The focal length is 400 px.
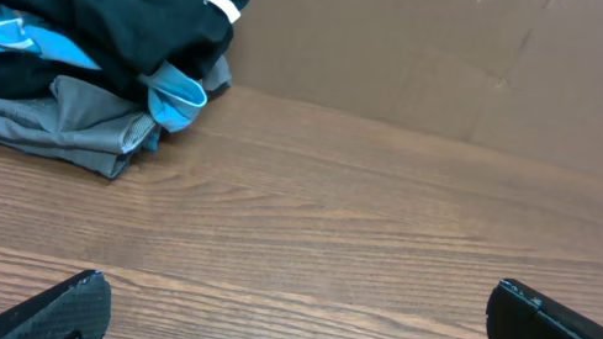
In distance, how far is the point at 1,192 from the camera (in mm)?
308

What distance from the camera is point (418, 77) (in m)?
0.603

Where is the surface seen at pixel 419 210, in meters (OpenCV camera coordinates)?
(0.134, 0.046, 0.456)

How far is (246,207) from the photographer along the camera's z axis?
0.376 metres

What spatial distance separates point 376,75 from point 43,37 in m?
0.428

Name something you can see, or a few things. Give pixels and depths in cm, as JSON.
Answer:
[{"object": "light blue printed shirt", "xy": [172, 96], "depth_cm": 35.1}, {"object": "grey folded garment", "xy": [43, 115], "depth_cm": 33.1}, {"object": "brown cardboard wall", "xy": [461, 28], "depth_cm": 56.3}]

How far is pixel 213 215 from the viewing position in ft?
1.168

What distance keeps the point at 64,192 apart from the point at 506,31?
588 millimetres

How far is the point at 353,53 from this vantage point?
1.895ft

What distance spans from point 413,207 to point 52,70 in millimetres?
382

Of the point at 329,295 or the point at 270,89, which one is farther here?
the point at 270,89

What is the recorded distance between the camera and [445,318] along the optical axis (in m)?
0.334

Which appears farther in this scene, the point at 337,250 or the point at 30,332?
the point at 337,250

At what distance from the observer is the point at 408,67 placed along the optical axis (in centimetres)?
59.3

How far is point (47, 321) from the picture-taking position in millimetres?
74

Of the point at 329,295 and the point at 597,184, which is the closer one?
the point at 329,295

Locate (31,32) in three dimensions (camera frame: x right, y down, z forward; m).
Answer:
(-0.224, -0.113, 0.325)

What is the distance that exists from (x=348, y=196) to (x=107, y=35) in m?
0.276
